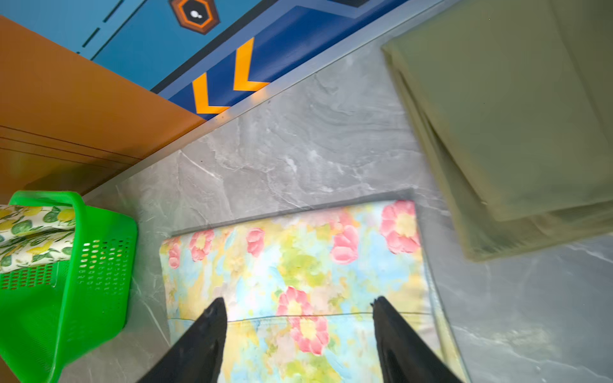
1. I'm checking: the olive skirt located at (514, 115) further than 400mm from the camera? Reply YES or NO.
NO.
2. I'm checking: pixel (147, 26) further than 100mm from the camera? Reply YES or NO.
YES.
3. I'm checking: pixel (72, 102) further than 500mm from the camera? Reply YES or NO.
NO.
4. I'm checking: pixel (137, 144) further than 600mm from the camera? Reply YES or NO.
NO.
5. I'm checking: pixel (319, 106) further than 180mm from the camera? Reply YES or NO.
YES.
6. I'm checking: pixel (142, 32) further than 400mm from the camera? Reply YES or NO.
NO.
